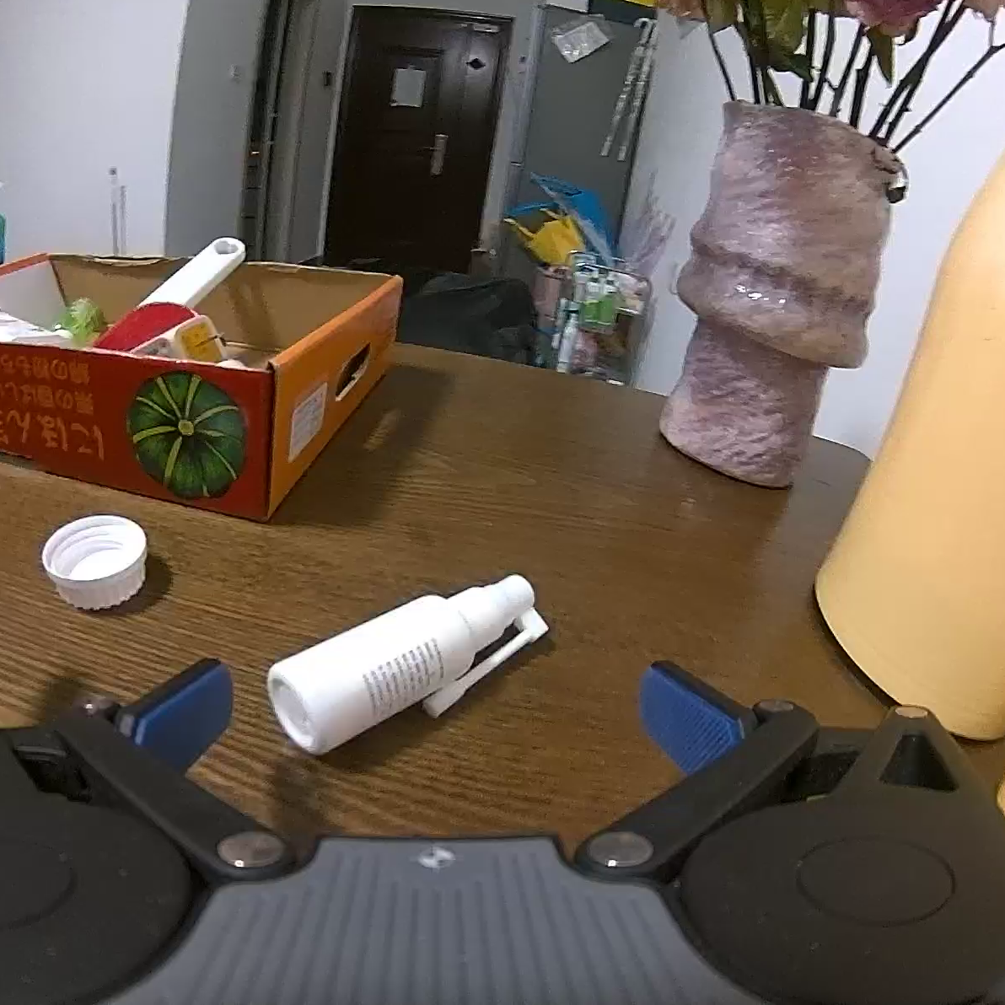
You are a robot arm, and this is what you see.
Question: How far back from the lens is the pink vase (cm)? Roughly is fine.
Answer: 31

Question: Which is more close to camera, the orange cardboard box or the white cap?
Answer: white cap

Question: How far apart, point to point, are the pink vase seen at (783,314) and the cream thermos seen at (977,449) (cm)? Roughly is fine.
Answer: 16

